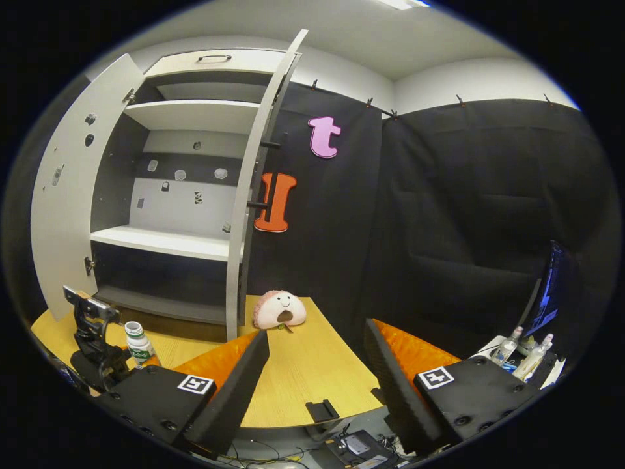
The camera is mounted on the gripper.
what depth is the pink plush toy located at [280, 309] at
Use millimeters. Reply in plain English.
The distance from the camera to the pink plush toy located at [280, 309] is 722 millimeters.

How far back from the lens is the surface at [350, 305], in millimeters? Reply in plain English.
The estimated depth of the surface at [350, 305] from the camera is 1185 millimeters.

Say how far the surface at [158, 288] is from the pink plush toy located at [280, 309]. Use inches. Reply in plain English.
Between the surface at [158, 288] and the pink plush toy located at [280, 309], the distance is 18.5 inches.

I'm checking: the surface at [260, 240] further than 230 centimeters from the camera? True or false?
False.

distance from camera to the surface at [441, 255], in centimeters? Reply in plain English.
The surface at [441, 255] lies at roughly 87.1 centimeters from the camera.

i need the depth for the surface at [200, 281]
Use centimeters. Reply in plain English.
Measured from the camera, the surface at [200, 281] is 75.2 centimeters away.

